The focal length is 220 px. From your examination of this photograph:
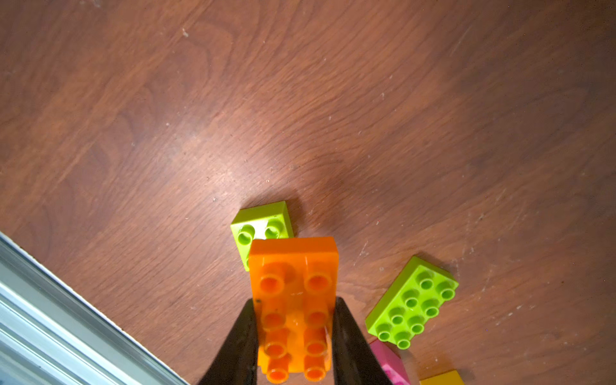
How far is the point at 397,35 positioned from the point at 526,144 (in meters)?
0.095

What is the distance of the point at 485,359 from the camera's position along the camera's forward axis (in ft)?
0.579

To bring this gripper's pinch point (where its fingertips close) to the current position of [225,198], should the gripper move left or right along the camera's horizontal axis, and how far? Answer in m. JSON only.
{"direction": "left", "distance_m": 0.048}

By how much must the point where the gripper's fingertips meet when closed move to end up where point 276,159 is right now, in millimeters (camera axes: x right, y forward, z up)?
(-14, 37, 67)

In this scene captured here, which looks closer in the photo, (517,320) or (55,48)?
(55,48)

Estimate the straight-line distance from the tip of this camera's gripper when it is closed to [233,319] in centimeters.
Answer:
10.5

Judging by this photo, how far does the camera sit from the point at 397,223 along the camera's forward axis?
0.463ft

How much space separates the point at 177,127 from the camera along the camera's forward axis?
128mm

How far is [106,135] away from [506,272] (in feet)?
0.903

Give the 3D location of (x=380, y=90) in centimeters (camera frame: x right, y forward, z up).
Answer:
(4.5, 11.8, 5.0)

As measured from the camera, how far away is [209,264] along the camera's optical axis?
158 millimetres

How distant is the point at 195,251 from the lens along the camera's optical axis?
0.155 meters

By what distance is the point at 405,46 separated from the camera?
11.1 cm

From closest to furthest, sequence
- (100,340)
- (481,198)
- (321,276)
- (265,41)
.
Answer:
1. (321,276)
2. (265,41)
3. (481,198)
4. (100,340)

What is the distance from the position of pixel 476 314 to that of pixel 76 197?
29.6cm

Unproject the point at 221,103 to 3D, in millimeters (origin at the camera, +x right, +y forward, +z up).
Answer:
(-44, 124, 46)

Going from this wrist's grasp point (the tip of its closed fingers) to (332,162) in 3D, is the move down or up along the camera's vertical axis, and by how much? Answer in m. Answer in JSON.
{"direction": "up", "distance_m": 0.066}

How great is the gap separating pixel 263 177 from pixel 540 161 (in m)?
0.164

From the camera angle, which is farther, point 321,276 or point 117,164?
point 117,164

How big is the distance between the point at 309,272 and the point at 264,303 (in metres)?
0.022

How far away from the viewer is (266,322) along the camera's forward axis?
0.270 ft

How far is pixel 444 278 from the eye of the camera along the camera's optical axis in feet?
0.465

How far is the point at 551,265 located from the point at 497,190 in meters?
0.071

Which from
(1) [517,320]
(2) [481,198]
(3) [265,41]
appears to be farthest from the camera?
(1) [517,320]

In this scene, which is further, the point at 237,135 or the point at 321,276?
the point at 237,135

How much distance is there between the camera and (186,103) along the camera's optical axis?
124 millimetres

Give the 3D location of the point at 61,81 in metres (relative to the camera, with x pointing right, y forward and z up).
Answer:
(-0.135, 0.123, 0.057)
